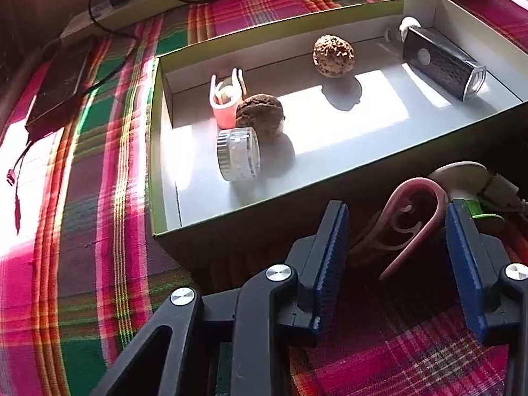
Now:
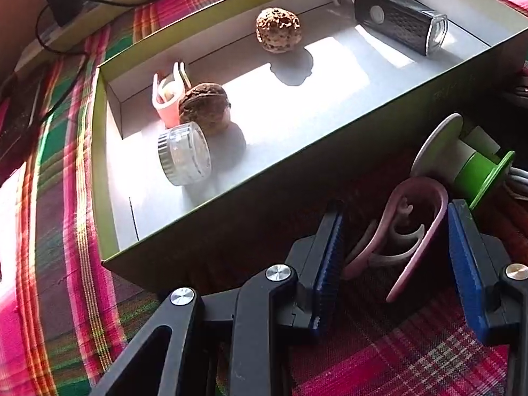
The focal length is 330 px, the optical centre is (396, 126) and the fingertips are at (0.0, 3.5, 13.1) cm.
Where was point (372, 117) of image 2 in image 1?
[413, 152]
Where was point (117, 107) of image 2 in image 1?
[170, 98]
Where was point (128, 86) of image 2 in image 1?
[183, 81]
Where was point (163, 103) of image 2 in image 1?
[219, 104]
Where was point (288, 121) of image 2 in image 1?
[334, 141]
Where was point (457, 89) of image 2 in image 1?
[487, 136]
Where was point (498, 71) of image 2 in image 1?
[525, 124]
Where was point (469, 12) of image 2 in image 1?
[505, 66]
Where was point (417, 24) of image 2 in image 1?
[458, 72]
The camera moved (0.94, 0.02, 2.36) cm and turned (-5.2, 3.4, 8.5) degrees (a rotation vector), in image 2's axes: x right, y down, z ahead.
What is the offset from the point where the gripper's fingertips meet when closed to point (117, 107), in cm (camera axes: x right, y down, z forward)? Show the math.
Match in image 1: (170, 98)
Lens distortion: too large to triangulate
Depth ≈ 16.3 cm
Right of the camera ≈ -18.8 cm
Down from the camera ≈ -1.3 cm
Offset = (right, down, depth) − fingertips = (-18.8, -1.3, 16.3) − (0.0, 3.5, 13.1) = (-18.8, -4.8, 3.2) cm
Between the fingers? no
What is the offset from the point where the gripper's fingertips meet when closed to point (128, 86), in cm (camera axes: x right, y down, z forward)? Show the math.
Match in image 1: (183, 81)
Lens distortion: too large to triangulate
Depth ≈ 17.0 cm
Right of the camera ≈ -18.4 cm
Down from the camera ≈ -2.7 cm
Offset = (right, down, depth) − fingertips = (-18.4, -2.7, 17.0) − (0.0, 3.5, 13.1) = (-18.4, -6.2, 3.9) cm
Between the fingers? no
